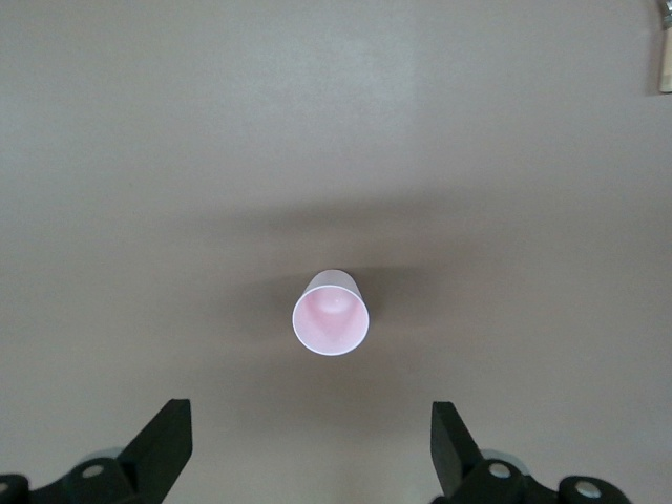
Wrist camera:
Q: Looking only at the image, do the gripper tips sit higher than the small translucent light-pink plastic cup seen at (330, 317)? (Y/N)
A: N
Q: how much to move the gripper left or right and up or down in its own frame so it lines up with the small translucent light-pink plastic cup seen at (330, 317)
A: 0.1 centimeters to the left and 3.6 centimeters down
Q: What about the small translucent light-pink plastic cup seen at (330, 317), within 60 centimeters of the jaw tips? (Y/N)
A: Y
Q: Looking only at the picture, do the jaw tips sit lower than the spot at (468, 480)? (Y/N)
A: N
